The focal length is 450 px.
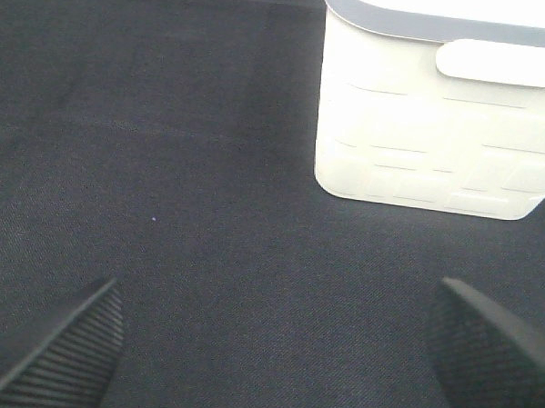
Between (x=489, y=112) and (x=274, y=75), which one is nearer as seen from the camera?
(x=489, y=112)

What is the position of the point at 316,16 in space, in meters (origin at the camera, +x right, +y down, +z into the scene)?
(0.064, -0.273, 0.658)

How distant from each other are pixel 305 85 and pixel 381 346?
0.329 meters

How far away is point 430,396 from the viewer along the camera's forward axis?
1.125 ft

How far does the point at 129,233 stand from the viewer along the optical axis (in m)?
0.420

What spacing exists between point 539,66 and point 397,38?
0.288 ft

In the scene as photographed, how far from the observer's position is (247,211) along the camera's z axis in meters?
0.441

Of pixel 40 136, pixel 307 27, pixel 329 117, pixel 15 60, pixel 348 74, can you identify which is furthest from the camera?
pixel 307 27

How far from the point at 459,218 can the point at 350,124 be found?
0.541ft

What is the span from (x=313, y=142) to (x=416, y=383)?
0.262 m

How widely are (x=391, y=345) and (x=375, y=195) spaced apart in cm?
14.0

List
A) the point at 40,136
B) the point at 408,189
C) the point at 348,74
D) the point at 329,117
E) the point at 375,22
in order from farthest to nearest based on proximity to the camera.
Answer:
the point at 40,136 > the point at 408,189 > the point at 329,117 > the point at 348,74 > the point at 375,22

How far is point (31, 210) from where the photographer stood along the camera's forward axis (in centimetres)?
43.2

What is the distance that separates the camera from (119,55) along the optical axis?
582 mm

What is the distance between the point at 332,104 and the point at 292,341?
0.626ft

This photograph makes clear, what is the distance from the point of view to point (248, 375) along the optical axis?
1.140ft

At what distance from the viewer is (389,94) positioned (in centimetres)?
32.8

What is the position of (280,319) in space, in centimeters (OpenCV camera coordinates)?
(0.7, 9.5, 37.5)

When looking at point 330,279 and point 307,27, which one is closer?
point 330,279

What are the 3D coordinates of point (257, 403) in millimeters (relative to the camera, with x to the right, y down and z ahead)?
(-10, 144, 336)

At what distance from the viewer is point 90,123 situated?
1.659 ft

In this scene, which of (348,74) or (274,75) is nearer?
(348,74)

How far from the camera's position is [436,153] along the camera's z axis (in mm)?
372
